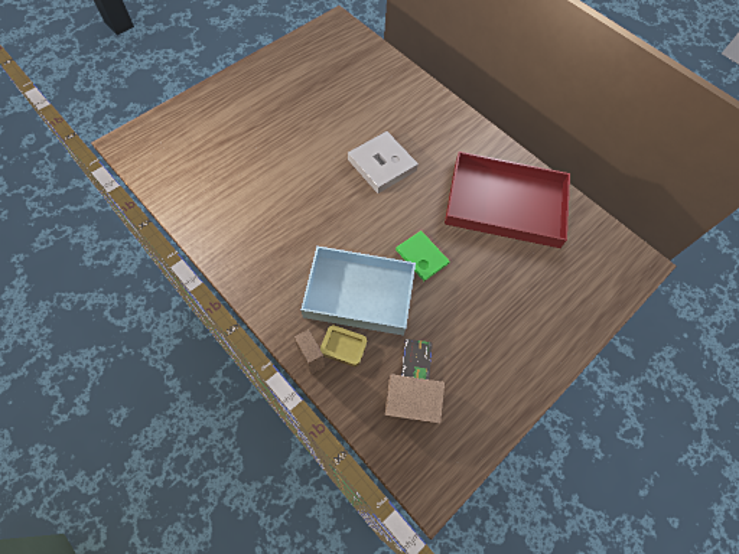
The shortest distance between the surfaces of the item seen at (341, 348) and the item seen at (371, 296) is 0.012 m.
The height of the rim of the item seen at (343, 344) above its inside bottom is 0.011 m.
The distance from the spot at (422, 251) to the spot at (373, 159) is 0.257 m.
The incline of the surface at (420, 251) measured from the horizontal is 0°.
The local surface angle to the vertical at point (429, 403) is 78°.
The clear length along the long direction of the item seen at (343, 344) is 0.063 m.
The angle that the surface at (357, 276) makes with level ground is 0°.
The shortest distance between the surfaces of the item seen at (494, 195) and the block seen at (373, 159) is 0.086 m.
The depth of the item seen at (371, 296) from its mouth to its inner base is 0.039 m.
